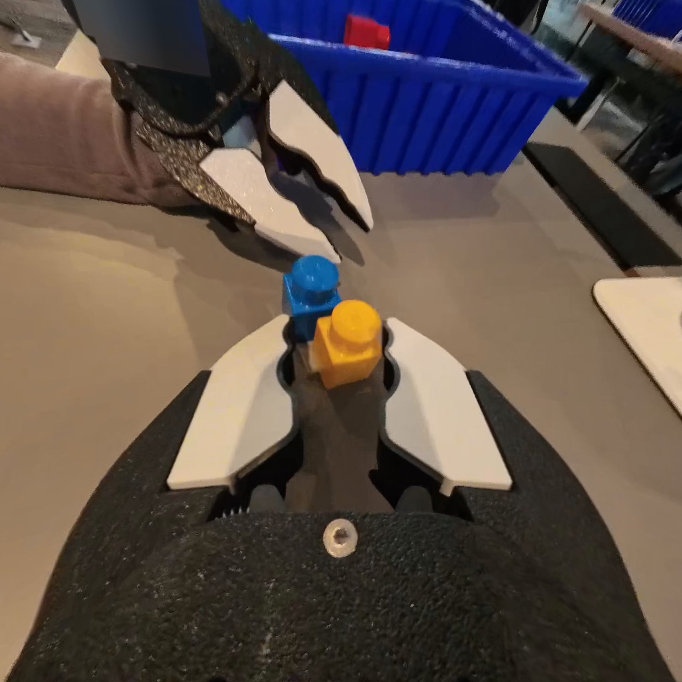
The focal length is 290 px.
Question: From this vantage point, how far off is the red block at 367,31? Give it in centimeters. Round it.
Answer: Estimated at 37 centimeters.

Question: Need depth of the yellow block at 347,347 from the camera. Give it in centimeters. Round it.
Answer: Roughly 15 centimeters.

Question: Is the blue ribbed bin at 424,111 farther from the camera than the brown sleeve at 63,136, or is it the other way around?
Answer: The blue ribbed bin, it's more distant.

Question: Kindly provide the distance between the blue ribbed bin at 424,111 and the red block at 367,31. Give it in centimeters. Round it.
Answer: 21 centimeters or so.

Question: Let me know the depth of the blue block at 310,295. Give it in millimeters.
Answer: Somewhere near 160 millimeters.

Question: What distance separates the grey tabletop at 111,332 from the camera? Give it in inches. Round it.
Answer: Somewhere near 7 inches.

